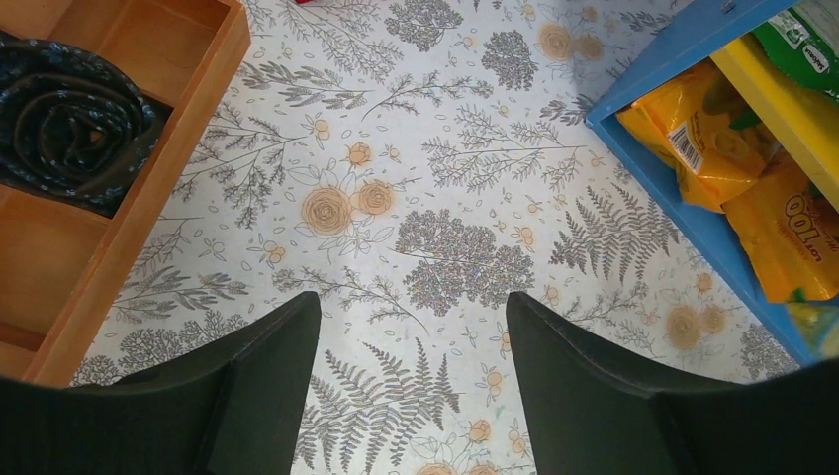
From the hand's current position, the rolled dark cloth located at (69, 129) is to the left.
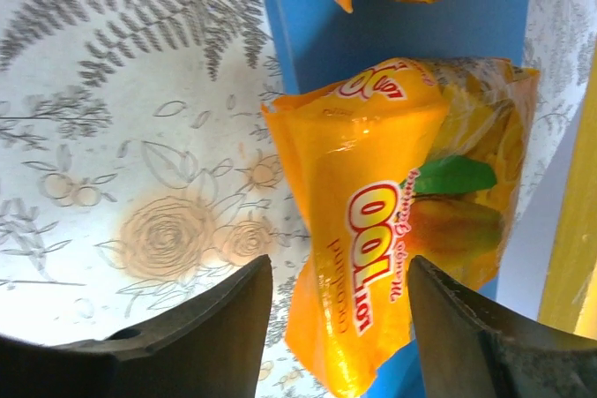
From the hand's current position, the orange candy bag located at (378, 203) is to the right.
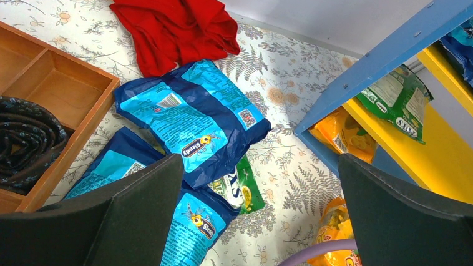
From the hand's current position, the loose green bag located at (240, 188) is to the left.
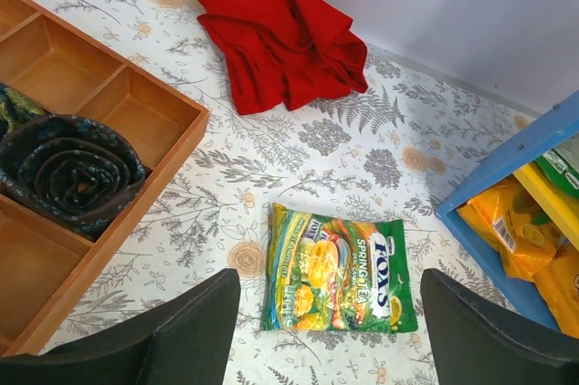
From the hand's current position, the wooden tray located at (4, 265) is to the left.
